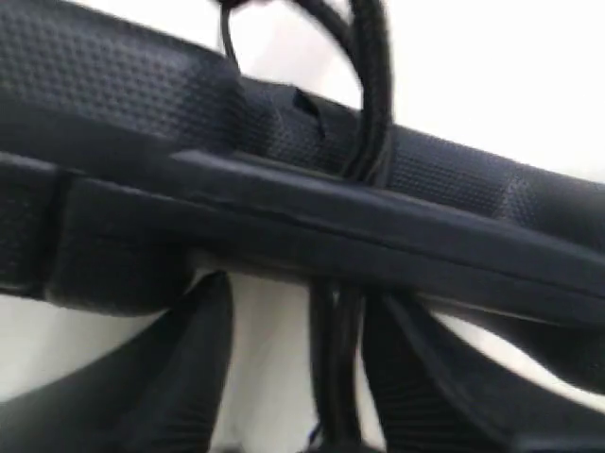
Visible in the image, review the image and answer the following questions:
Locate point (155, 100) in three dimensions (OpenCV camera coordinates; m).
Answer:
(-0.025, -0.018, 0.082)

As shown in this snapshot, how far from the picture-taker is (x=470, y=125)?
0.342 m

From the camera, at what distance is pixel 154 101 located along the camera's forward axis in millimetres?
82

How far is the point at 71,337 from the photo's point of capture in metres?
0.230

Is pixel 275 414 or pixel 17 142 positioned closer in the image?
pixel 17 142

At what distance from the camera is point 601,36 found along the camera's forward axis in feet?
1.401

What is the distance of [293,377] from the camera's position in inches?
9.84

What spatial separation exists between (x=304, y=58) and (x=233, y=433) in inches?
9.65

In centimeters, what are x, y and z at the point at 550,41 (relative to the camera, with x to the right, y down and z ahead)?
(21.2, -13.9, 39.9)

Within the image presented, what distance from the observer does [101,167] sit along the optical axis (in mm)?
81

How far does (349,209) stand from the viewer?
0.313 ft

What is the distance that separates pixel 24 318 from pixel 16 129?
0.613 ft

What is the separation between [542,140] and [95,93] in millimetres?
354

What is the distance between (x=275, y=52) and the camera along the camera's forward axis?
1.087 ft

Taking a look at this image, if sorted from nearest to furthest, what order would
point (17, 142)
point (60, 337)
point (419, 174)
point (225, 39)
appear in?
point (17, 142) → point (419, 174) → point (60, 337) → point (225, 39)

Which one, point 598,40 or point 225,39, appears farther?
point 598,40

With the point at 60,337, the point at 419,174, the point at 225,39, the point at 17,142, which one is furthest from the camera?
the point at 225,39

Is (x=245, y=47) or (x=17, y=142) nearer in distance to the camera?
(x=17, y=142)

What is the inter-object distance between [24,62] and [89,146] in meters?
0.016

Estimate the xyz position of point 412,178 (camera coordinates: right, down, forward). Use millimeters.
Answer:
(28, -7, 116)

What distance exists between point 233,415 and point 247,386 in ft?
0.049

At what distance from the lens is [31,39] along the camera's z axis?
0.076 metres

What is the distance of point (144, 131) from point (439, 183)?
7.3 cm
